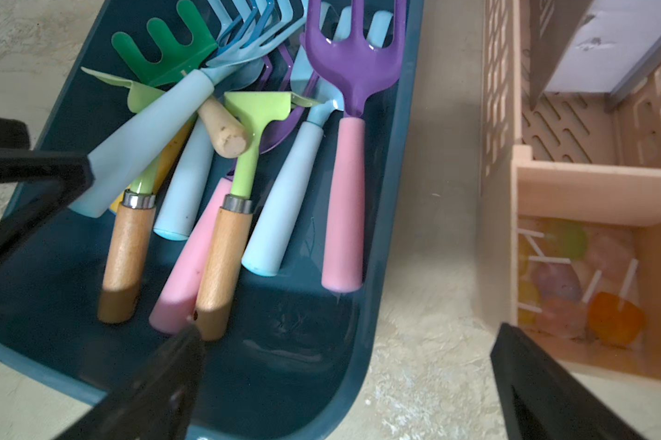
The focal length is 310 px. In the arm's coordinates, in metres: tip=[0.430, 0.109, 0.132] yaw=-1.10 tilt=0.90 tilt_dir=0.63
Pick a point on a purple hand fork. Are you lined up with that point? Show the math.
Purple hand fork: at (362, 68)
Where the gripper would land, going straight down: (371, 344)
Offset right in the picture: about -0.006 m
Offset up in the picture: about 0.166 m
Picture right, in the arm's axes = (cos(yaw), sin(yaw)) = (cos(-1.10), sin(-1.10)) = (0.454, -0.891)
Picture up, in the arm's axes = (-sin(yaw), cos(yaw)) = (0.891, 0.454)
Move = offset right * picture right + offset up * picture up = -0.006 * (0.454, -0.891) + 0.166 * (0.891, 0.454) = (0.145, 0.081) m
New position = tip + move = (0.430, 0.109) + (0.145, 0.081) = (0.575, 0.190) m
Distance to move = sqrt(0.145^2 + 0.081^2) = 0.166 m
Lined up (within 0.02 m)? 0.166 >= 0.02, so no
